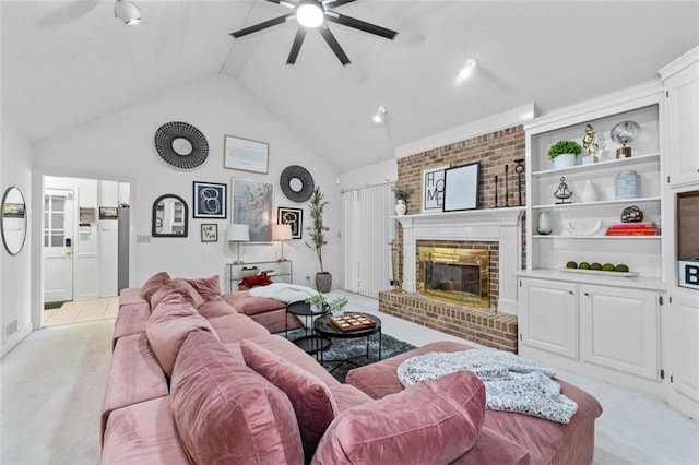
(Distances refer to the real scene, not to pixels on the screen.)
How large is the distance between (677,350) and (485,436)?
2.22 metres

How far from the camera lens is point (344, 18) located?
235cm

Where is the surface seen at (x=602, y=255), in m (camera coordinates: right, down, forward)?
(2.49, 0.23, 3.03)

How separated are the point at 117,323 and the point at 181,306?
1.98ft

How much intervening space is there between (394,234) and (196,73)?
4.07 meters

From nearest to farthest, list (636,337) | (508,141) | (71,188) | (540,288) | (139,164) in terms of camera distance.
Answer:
(636,337) → (540,288) → (508,141) → (139,164) → (71,188)

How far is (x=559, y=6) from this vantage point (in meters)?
2.50

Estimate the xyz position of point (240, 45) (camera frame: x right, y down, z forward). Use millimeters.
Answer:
(-1583, -2728, 4477)

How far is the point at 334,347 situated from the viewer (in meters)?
3.25

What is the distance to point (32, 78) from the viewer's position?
8.91 feet

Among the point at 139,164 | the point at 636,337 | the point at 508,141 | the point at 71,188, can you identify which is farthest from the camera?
the point at 71,188

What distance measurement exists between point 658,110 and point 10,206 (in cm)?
639

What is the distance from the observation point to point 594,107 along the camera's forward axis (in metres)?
2.94

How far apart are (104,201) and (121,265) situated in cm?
129

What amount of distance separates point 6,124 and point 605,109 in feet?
19.6

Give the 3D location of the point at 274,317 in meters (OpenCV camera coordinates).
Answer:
(-0.91, 1.03, 3.72)

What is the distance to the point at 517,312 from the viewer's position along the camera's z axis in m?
3.48

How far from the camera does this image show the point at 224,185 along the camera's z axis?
17.5ft

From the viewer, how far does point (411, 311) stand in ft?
14.0

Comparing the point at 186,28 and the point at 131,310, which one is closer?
the point at 131,310

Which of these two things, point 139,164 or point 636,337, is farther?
point 139,164

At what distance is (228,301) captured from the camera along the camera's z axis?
3.88 meters

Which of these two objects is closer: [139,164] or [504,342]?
[504,342]
